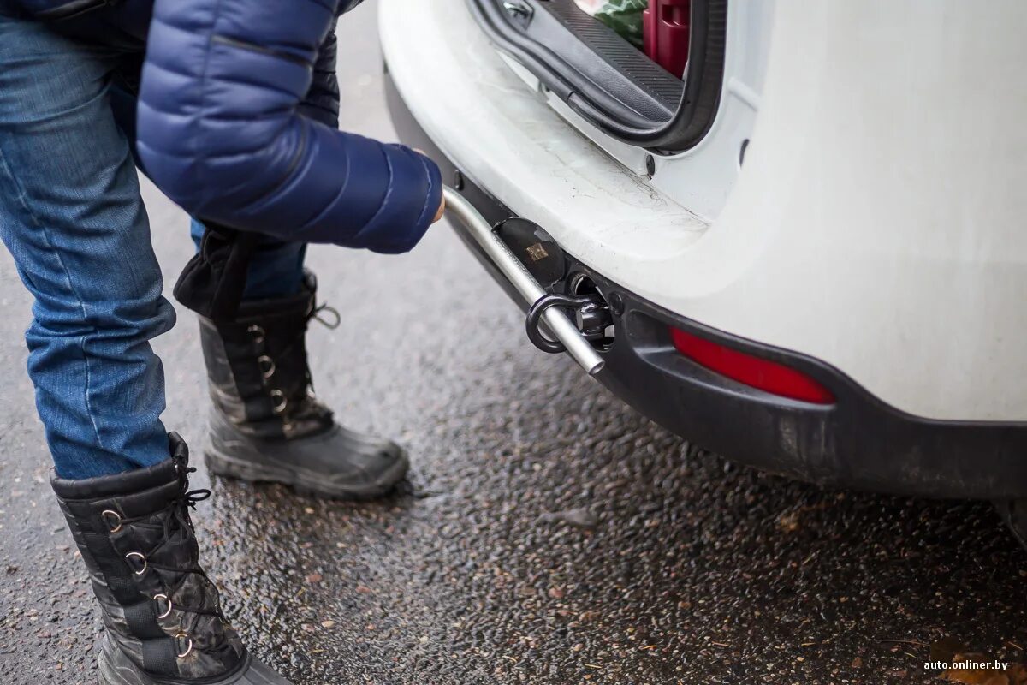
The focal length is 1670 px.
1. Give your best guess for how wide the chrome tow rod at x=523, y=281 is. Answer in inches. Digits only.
0.9
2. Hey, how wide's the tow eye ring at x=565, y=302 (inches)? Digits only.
2.6
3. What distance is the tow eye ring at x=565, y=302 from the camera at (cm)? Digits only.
191.5
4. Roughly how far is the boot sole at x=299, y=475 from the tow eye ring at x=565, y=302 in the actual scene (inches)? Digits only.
26.1
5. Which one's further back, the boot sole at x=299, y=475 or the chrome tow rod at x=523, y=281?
boot sole
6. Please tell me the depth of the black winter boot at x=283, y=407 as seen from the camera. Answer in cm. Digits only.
239.9
